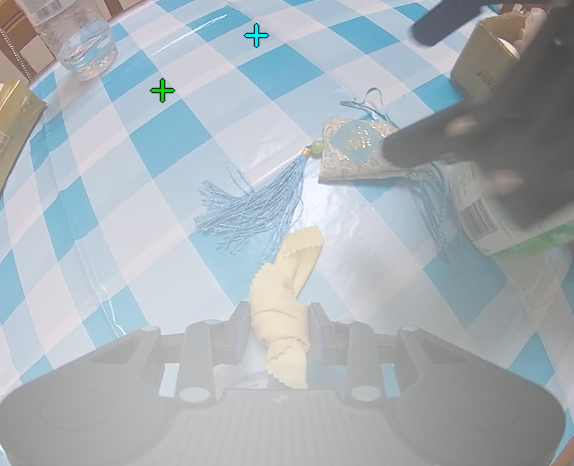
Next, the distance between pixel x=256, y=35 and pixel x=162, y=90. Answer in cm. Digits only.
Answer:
11.0
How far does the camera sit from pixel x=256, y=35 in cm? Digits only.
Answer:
24.5
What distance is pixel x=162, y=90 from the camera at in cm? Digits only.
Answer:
22.7
